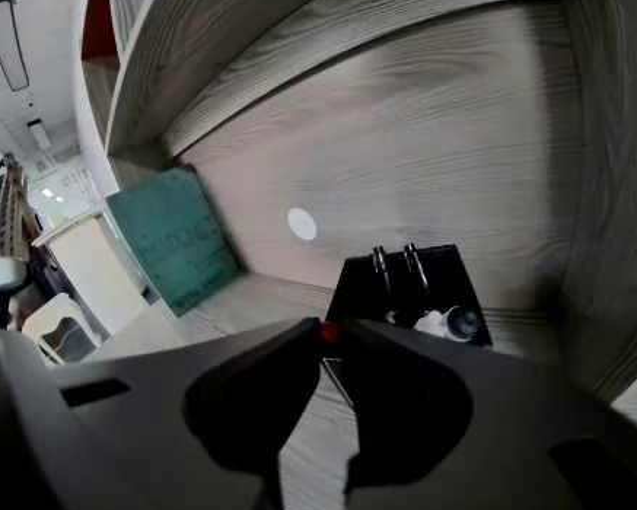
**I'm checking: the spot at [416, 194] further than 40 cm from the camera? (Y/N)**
N.

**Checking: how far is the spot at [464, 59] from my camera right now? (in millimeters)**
96 mm.

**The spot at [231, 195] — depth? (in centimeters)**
35.3 cm.

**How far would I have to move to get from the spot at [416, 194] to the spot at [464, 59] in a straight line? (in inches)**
4.6 in.

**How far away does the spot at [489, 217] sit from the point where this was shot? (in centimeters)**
15.8 cm.

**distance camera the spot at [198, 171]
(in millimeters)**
371 mm.

